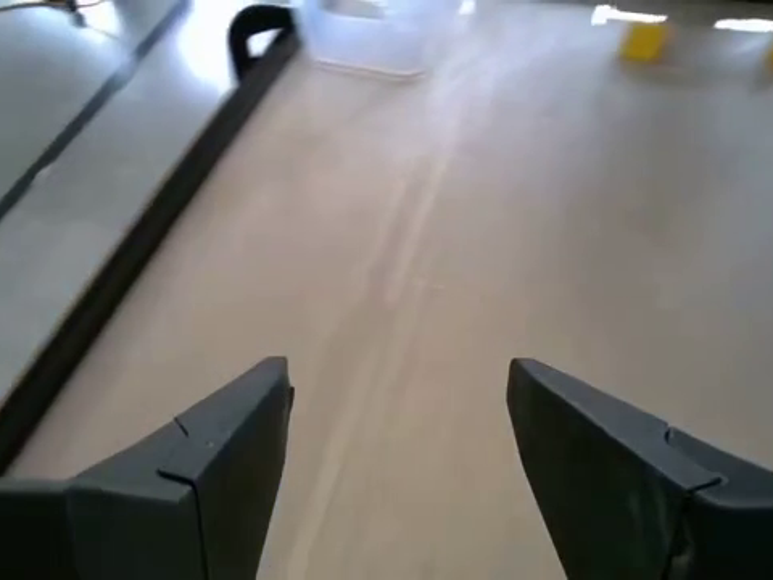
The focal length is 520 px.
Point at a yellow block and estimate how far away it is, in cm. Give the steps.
Position in the image: (646, 33)
Edge pixels: (624, 41), (665, 41)
Span in pixels = 665 - 624 = 41 px
Actual span ≈ 3.3 cm
Distance from the camera = focal length * actual span / span in pixels = 520 * 3.3 / 41 = 41.9 cm
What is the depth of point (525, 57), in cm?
46.5
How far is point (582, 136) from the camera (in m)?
0.406
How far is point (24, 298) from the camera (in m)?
1.456
